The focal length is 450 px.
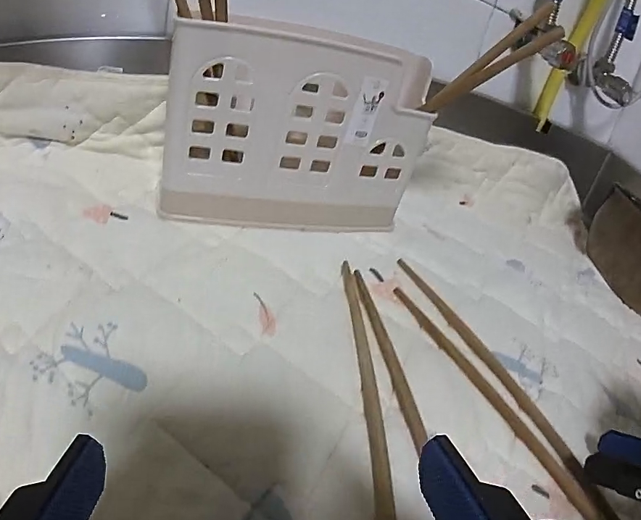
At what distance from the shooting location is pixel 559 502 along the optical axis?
0.633 ft

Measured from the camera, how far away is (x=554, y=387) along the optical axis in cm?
27.0

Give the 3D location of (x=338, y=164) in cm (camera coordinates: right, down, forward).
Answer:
(1.3, -6.8, 31.3)

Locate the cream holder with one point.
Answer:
(294,141)

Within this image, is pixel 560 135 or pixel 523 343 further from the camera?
pixel 560 135

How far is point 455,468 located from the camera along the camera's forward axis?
0.307 feet

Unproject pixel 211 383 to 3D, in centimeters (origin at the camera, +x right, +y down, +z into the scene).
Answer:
(-5.2, 5.9, 20.3)

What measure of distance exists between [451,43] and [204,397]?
1.416ft

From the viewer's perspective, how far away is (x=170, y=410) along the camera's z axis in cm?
18.4

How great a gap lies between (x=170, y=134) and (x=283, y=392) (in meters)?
0.18

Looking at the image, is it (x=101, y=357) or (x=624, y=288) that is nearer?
(x=101, y=357)

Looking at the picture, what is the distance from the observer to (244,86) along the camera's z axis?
259mm

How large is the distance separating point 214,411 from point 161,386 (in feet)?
0.09

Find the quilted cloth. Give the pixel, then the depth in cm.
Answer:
[184,302], 24.2 cm

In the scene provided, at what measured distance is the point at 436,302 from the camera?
0.986 feet

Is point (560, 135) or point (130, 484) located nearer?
point (130, 484)

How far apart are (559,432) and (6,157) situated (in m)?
0.45

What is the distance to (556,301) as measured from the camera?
1.195 feet

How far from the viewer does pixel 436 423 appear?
219mm
